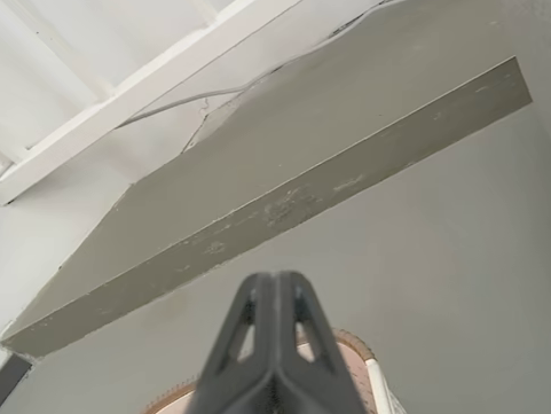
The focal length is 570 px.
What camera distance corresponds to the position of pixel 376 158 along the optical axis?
2.433ft

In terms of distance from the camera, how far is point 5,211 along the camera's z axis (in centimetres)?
92.1

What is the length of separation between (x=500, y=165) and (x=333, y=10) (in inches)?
17.79

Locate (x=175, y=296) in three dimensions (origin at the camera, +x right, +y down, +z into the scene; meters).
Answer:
(-0.155, 0.139, 0.867)

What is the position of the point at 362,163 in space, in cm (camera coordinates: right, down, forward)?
(11.5, -5.7, 74.6)

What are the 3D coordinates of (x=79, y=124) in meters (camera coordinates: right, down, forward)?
(-0.293, -0.124, 0.842)

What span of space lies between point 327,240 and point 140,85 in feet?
1.13

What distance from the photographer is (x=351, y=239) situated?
0.73 m

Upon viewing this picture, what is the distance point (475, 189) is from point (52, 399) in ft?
2.35

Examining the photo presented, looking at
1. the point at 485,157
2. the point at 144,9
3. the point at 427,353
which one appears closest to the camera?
the point at 427,353

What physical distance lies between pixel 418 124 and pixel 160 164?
1.802 feet

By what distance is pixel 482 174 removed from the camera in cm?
67.0

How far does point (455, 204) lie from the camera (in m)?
0.66

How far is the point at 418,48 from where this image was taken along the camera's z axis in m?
0.79

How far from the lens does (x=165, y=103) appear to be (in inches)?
41.69

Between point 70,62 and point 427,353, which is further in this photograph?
point 70,62

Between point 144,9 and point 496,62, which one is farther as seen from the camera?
point 144,9

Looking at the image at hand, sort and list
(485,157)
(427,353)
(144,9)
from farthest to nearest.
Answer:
(144,9) → (485,157) → (427,353)

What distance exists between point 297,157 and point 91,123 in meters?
0.32

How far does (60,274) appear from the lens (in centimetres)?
98.1

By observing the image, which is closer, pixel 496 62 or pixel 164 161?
pixel 496 62

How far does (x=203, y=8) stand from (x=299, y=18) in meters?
0.28

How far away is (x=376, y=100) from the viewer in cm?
76.4
